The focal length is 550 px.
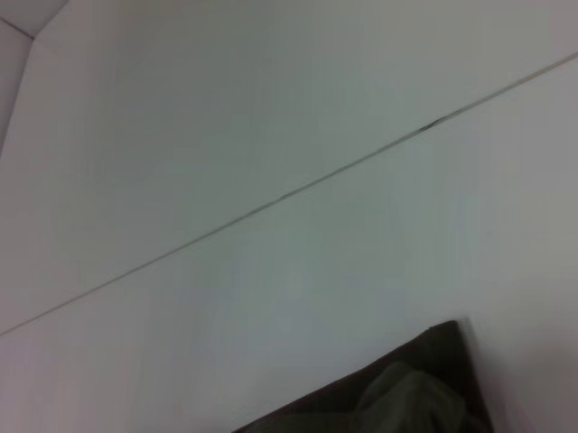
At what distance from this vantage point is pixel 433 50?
35.0 centimetres

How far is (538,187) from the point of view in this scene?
0.27 meters

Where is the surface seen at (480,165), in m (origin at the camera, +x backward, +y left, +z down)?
(-0.295, -0.100, -0.029)

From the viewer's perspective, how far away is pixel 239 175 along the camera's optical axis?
439mm

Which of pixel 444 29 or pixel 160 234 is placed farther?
pixel 160 234

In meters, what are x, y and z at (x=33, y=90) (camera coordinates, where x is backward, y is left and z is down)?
(-0.924, 0.436, -0.214)

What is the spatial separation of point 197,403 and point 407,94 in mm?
247

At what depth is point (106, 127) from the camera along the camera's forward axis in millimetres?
660

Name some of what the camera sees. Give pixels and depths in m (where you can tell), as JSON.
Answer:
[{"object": "shirt", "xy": [406, 397]}, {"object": "tabletop", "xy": [272, 135], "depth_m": 0.431}]

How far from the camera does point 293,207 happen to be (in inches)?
15.05

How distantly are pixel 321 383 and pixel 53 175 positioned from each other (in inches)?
21.49

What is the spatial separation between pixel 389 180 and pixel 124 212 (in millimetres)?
315

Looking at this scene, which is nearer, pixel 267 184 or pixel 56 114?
pixel 267 184

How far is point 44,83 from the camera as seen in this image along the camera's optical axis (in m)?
0.90

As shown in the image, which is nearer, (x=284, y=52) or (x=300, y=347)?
(x=300, y=347)

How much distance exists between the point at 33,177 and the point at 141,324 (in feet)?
1.37

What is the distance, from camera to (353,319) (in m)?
0.31

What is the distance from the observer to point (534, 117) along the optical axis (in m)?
0.28
